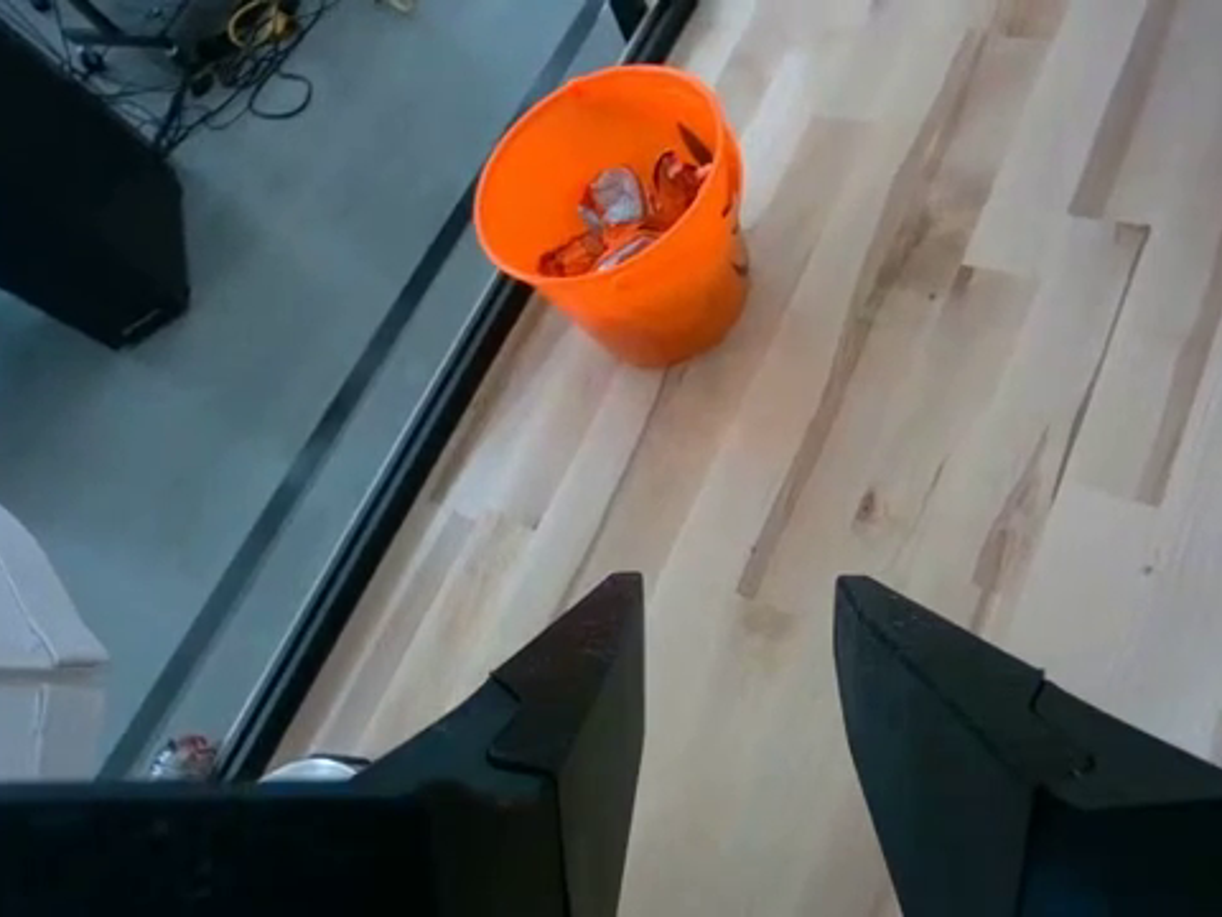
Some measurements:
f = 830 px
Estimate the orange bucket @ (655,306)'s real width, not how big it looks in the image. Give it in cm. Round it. 16 centimetres
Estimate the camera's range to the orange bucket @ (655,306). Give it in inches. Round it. 18 inches
